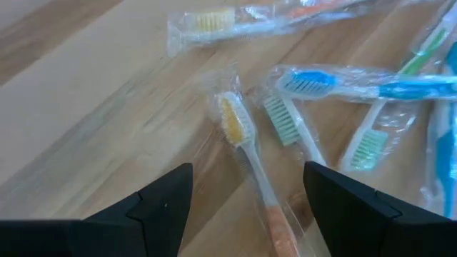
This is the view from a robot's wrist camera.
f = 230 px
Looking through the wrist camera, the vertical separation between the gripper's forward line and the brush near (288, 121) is 15 mm up.
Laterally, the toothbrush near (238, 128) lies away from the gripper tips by 5 mm to the left.
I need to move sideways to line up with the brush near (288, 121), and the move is 23 mm to the right.
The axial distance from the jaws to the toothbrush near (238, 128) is 23 mm.
